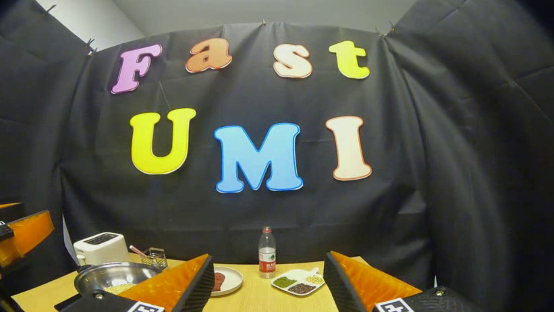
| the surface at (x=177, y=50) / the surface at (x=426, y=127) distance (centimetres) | 128.1 |
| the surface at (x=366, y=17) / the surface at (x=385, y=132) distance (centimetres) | 216.4 |
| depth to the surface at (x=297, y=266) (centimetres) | 74.4 |
